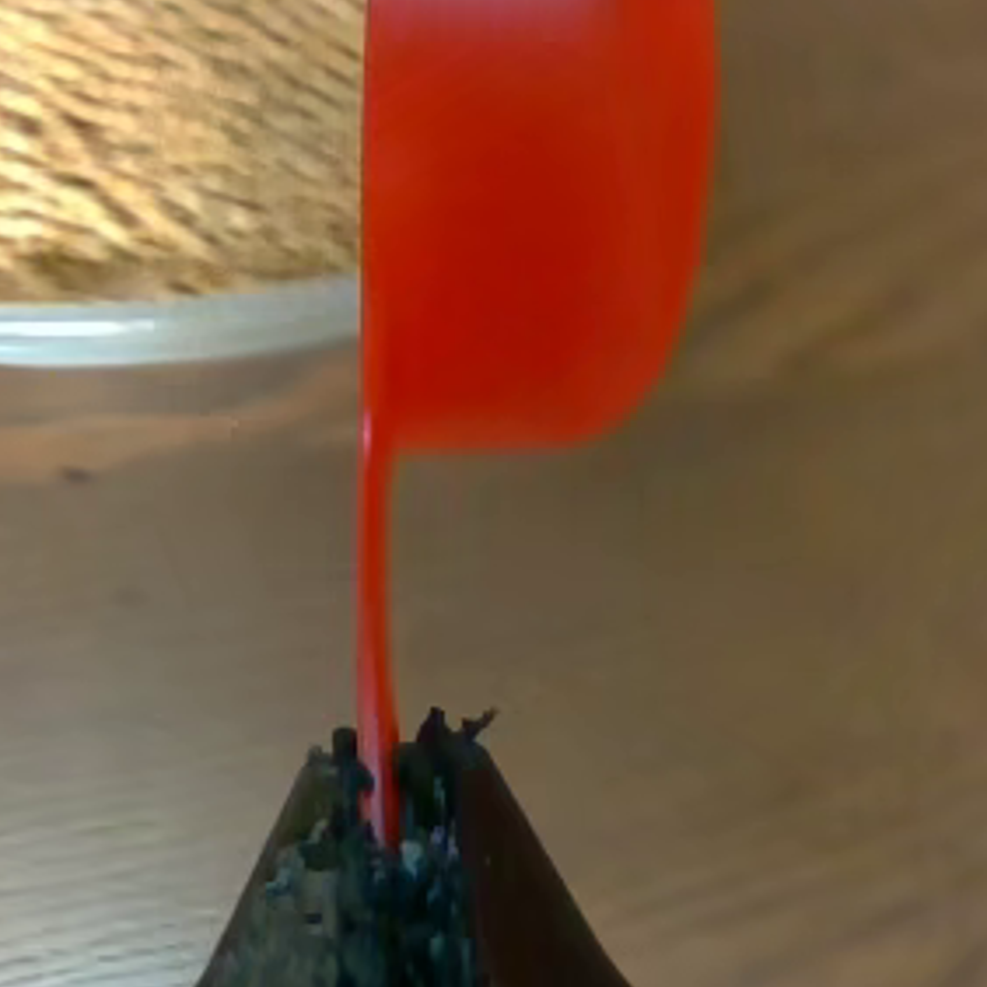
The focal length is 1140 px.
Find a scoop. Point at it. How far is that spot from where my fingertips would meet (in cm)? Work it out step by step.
Where the fingertips would meet: pixel (364, 858), depth ≈ 9.5 cm
Scoop: pixel (537, 50), depth ≈ 8.9 cm
Ahead = object depth - fingertip depth = 8.9 - 9.5 = -0.6 cm
Right of the fingertips ≈ 1.4 cm
Down from the fingertips ≈ -6.6 cm
Total distance = √(ahead² + right² + down²) = √((-0.6)² + 1.4² + (-6.6)²) = 6.8 cm
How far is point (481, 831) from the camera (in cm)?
7.3
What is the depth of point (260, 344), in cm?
25.5
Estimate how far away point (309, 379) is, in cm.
32.5
